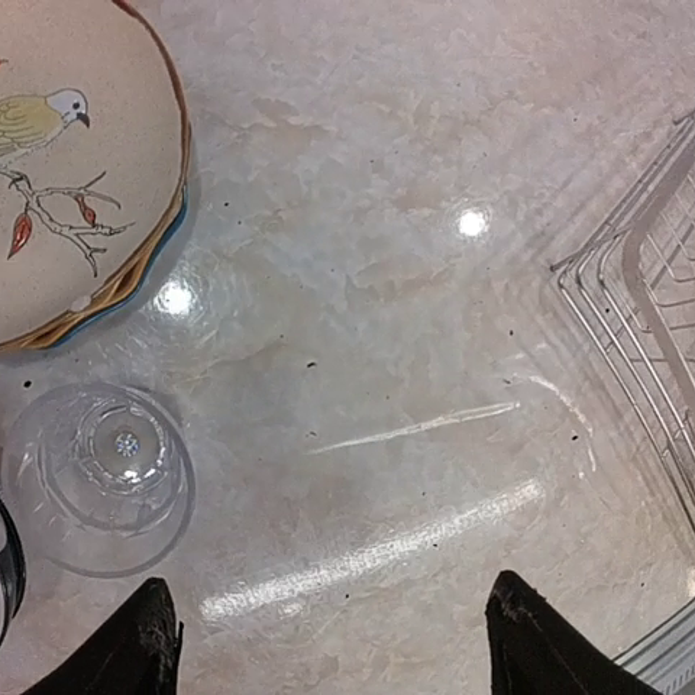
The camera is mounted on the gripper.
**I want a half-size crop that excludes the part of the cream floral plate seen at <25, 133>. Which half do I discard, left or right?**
left

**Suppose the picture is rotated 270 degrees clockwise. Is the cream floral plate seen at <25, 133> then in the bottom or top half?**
bottom

